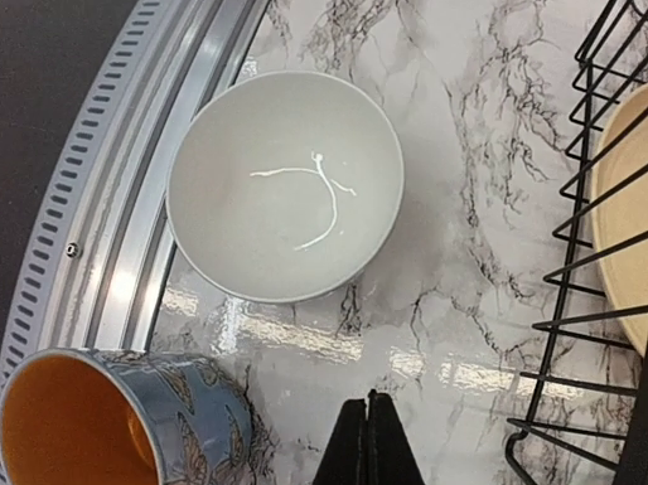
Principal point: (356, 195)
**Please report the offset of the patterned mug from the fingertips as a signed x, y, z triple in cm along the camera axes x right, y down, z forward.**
(-13.7, 7.1, 8.8)

